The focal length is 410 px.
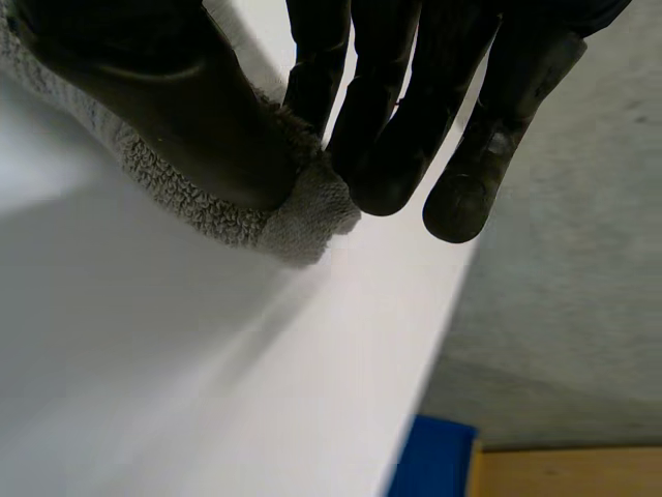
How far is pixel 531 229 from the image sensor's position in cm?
66.5

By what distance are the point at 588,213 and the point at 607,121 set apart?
13.7 cm

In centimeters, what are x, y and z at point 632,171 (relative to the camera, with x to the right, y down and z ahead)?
(42.9, -10.4, 56.7)

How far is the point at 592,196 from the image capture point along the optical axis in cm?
60.2

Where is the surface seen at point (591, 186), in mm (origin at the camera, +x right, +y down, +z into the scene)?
(391, -86, 598)

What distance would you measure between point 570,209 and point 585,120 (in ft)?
0.440

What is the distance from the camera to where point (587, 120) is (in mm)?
565

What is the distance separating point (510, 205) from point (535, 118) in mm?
140

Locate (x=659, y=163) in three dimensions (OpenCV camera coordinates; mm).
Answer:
(451, -112, 548)

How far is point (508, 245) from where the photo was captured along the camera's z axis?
697 mm

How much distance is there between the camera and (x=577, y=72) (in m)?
0.547

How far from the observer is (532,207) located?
0.649 m

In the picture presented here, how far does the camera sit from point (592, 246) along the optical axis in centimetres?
63.8

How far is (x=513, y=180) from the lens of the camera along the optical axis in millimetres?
643

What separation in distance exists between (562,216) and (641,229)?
105 millimetres

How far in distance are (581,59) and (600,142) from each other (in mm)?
116

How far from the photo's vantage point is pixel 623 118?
54.6 centimetres
